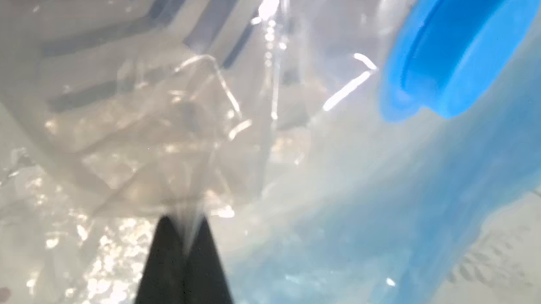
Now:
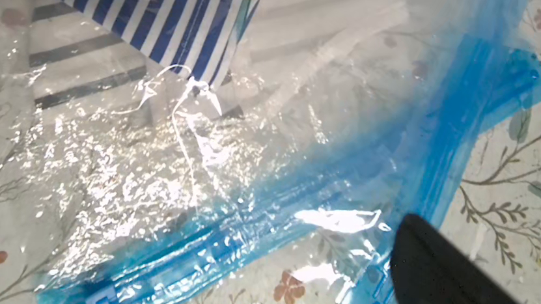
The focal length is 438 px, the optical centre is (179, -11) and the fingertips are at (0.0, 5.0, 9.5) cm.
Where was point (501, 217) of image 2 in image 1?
out of view
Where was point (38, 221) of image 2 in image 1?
[51, 252]
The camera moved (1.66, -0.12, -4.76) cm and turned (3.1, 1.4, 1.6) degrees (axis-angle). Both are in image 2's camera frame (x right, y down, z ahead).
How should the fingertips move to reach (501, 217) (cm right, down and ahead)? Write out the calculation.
Match in image 1: out of view, so can't triangulate
Depth by eye ≈ 25.5 cm
Right of the camera ≈ 18.8 cm
Down from the camera ≈ 12.5 cm
From the fingertips = (right, down, depth) - fingertips = (18.8, 12.5, 25.5) - (0.0, 5.0, 9.5) = (18.8, 7.5, 16.0) cm
Would closing now pinch that exact spot? no
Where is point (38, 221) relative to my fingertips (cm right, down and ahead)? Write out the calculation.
Match in image 1: (51, 252)
Lens distortion: small
With the camera's turn undone = (51, 252) rotated by (-3.1, -1.4, -1.6) degrees = (43, 291)
Disparity in y = 291 - 221 = 70 px
Pixels from centre = 291 - (-11) = 302 px
Depth = (focal length · move down - pixels from centre · move ahead) / disparity = (438 · (-0.12) - 302 · (-4.76)) / 70 = (-52.56 - (-1437.52)) / 70 = 1384.96 / 70 = 19.8 cm
Right of the camera ≈ -6.4 cm
Down from the camera ≈ 9.9 cm
From the fingertips = (right, down, depth) - fingertips = (-6.4, 9.9, 19.8) - (0.0, 5.0, 9.5) = (-6.4, 4.9, 10.3) cm
Would closing now pinch that exact spot? no
